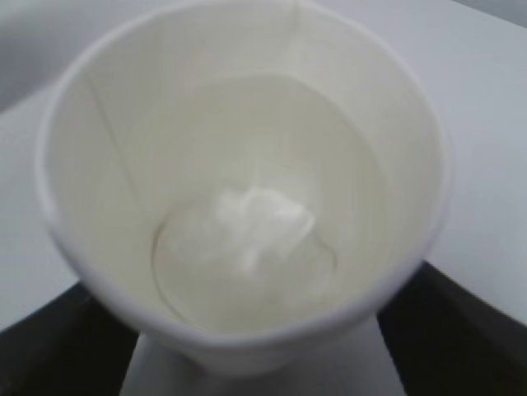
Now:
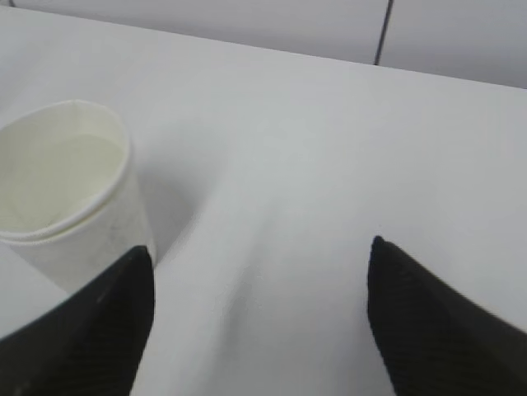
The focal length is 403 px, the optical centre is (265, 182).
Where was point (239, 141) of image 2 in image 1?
[466, 130]
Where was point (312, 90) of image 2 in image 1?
out of view
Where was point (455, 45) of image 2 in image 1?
out of view
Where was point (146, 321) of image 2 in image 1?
on the gripper
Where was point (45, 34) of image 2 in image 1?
out of view
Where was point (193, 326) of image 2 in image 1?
out of view
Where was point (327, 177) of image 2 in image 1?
out of view
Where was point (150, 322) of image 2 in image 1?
on the gripper
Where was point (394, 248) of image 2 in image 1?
on the gripper
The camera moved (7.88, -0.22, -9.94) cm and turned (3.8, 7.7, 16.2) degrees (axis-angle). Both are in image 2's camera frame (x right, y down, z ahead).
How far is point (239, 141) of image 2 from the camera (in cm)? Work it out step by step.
Match in image 1: (466, 130)
Lens distortion: small
Corrected for the turn = (466, 130) rotated by (-3.8, -7.7, -16.2) degrees = (384, 115)
Disparity in x = 384 − 239 = 145 px
Pixels from centre = 384 − 265 = 119 px
Depth = (focal length × move right − pixels from centre × move ahead) ÷ disparity = (403 × 7.88 − 119 × (-9.94)) ÷ 145 = (3175.64 − (-1182.86)) ÷ 145 = 4358.5 ÷ 145 = 30.1 cm
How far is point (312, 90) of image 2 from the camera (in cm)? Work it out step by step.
Match in image 1: out of view, so can't triangulate
Estimated depth ≈ 34.1 cm
